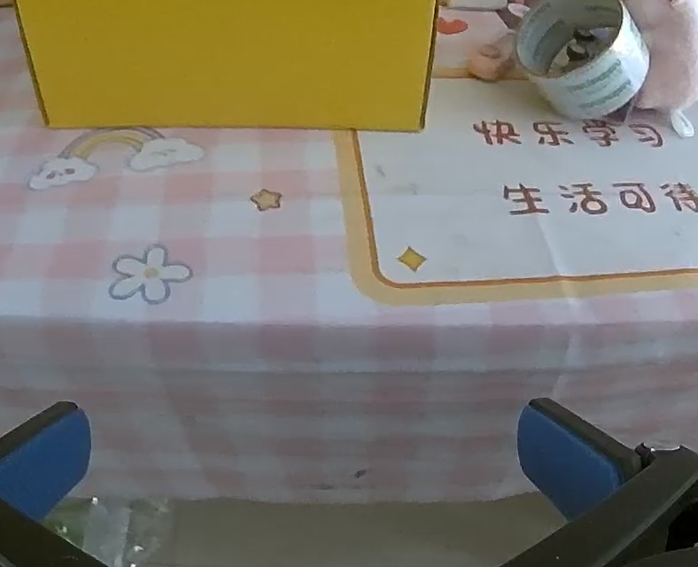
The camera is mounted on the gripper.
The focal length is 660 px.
The spot at 438,375 sits thirty-two centimetres from the camera.
The spot at 600,312 sits thirty-one centimetres from the camera.
Out of the spot at 638,82 and the spot at 441,368, the one further from the camera is the spot at 638,82.
